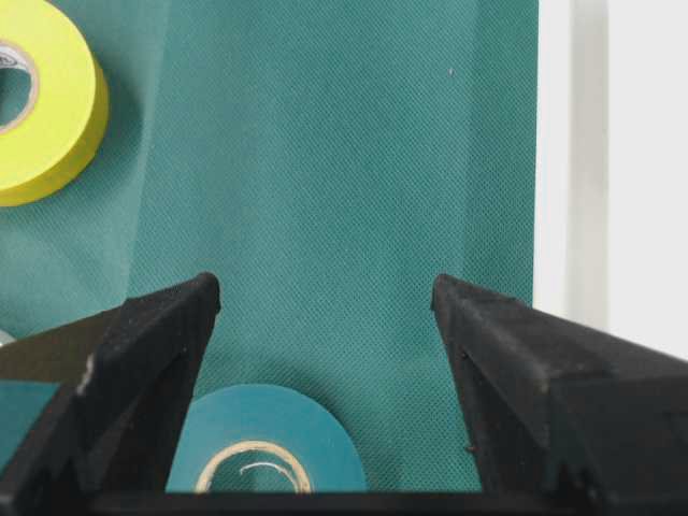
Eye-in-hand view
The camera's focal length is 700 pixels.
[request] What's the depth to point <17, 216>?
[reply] Close to 0.246 meters.
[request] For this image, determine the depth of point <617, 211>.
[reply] Maybe 0.259 meters.
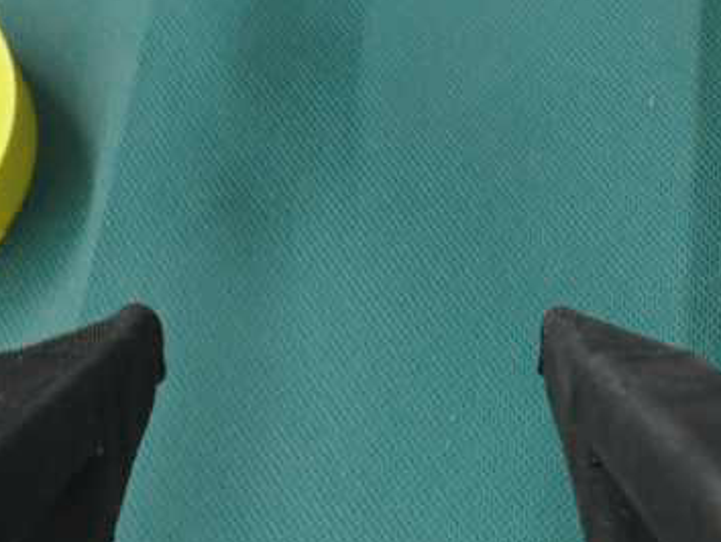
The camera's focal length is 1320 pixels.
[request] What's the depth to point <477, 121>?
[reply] Close to 0.276 meters.
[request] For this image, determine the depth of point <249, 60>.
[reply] Maybe 0.282 meters.
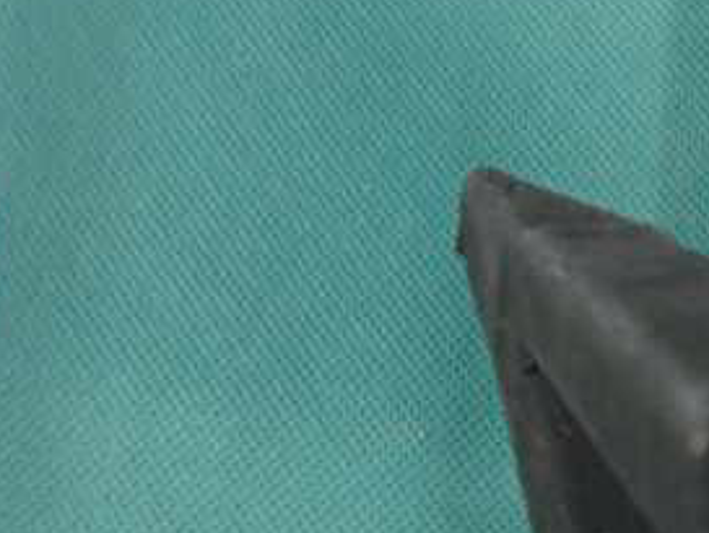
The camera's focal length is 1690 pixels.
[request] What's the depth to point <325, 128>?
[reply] Close to 0.255 meters.
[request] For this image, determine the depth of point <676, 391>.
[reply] Maybe 0.100 meters.
